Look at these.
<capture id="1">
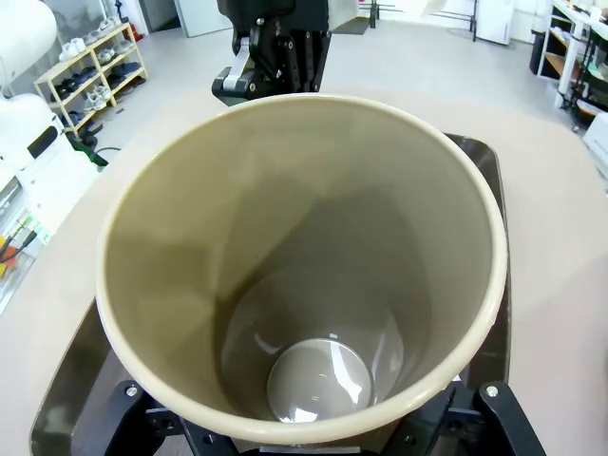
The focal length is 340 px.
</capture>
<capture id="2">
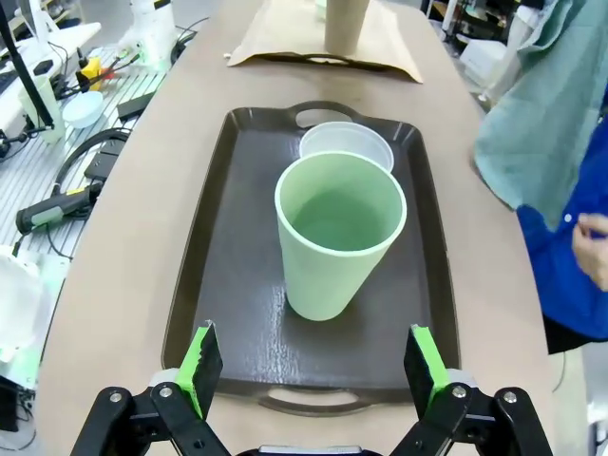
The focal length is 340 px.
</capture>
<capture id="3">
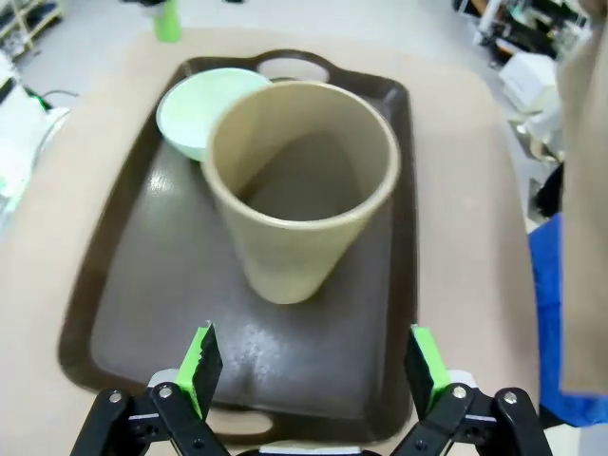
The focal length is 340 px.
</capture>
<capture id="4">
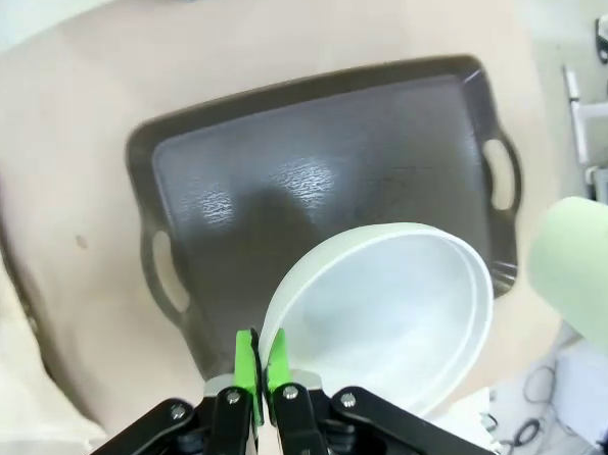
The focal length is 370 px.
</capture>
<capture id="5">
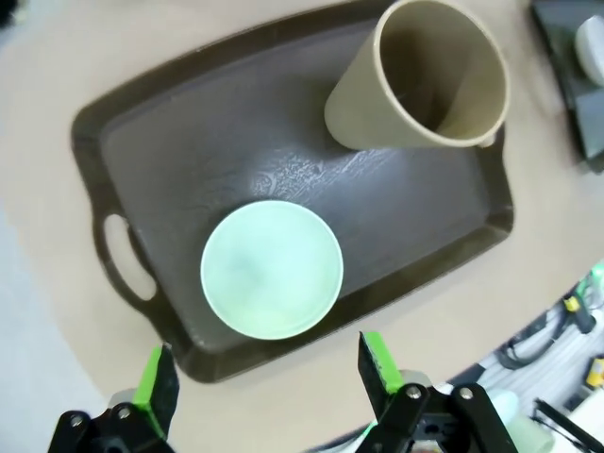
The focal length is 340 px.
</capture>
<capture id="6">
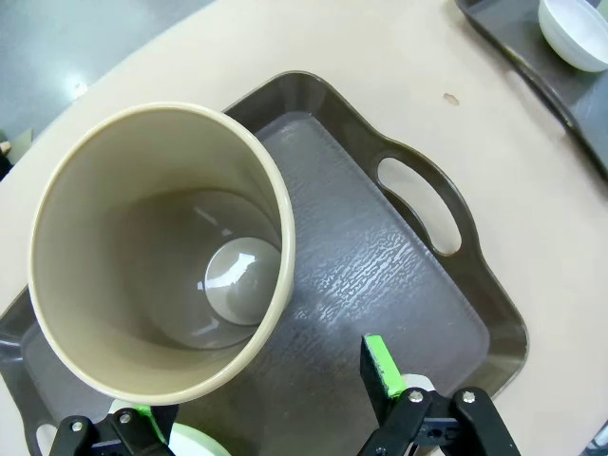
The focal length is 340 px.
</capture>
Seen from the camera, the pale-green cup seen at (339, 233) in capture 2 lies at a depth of thirty-one centimetres.
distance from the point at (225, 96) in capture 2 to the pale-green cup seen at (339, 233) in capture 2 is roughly thirty-seven centimetres
